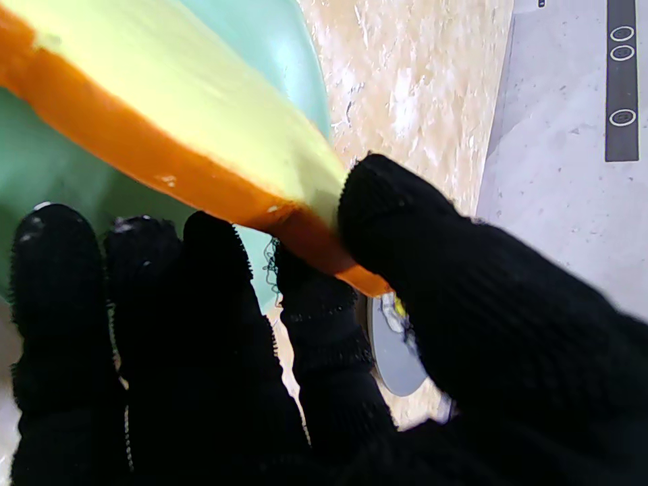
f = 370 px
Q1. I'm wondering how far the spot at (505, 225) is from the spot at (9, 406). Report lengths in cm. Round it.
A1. 63 centimeters.

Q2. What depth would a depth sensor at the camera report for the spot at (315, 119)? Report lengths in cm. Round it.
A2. 20 centimeters.

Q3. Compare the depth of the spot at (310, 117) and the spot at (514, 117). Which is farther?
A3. The spot at (514, 117).

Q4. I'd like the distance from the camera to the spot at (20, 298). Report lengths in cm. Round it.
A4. 7 centimeters.

